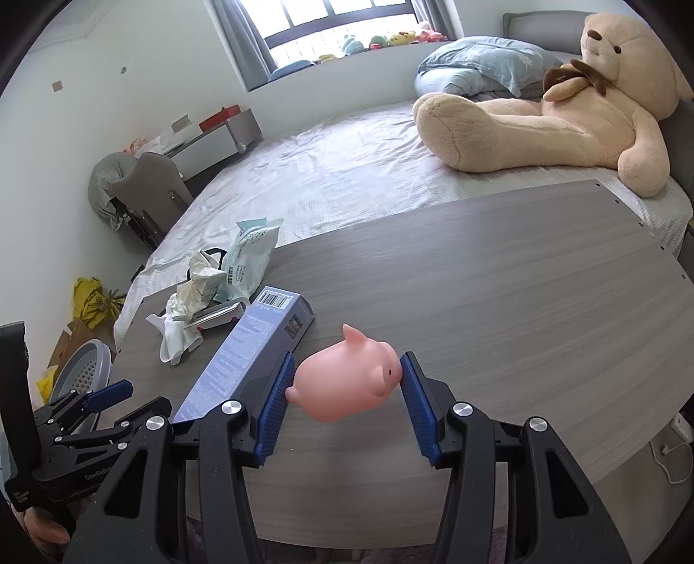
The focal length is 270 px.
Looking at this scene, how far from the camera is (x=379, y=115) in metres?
1.18

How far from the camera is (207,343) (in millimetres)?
255

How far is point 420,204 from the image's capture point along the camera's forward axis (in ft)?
1.55

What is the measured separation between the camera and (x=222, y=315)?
245mm

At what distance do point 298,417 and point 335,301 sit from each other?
0.11m

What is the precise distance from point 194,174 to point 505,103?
156.2 cm

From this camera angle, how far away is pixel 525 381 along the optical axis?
0.14 meters

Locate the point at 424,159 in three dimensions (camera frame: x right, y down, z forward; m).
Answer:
(0.206, -0.350, 0.627)

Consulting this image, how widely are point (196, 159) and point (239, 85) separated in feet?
2.04

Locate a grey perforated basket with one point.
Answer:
[85,372]

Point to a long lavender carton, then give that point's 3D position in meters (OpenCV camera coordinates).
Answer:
(243, 352), at (-0.079, 0.047, 0.189)

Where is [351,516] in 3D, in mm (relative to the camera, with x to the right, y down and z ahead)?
(2, 135, 116)

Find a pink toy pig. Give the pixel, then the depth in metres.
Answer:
(347, 382), 0.100 metres

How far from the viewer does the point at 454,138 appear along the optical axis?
17.00 inches

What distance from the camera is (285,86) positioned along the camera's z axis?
1298 millimetres

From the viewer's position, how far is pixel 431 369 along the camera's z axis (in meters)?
0.17

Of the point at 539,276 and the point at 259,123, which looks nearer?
the point at 539,276

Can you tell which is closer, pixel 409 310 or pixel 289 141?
pixel 409 310

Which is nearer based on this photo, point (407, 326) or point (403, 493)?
point (403, 493)

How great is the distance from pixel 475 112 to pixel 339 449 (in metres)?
0.57
